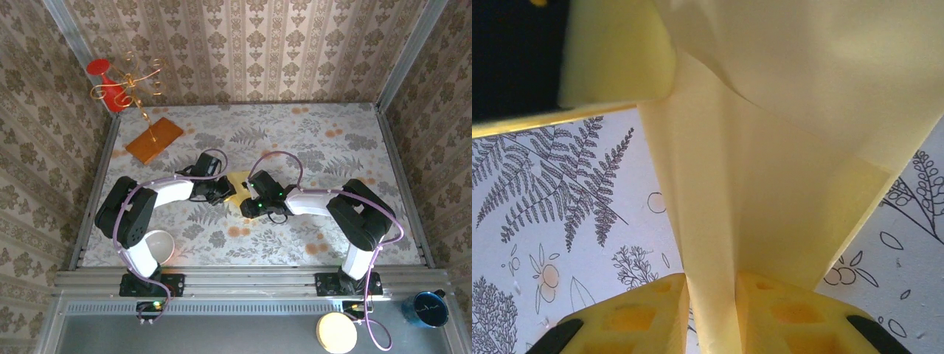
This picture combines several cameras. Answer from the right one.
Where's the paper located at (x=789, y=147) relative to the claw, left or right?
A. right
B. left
A.

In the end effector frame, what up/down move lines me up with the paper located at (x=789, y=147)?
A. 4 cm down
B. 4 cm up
B.

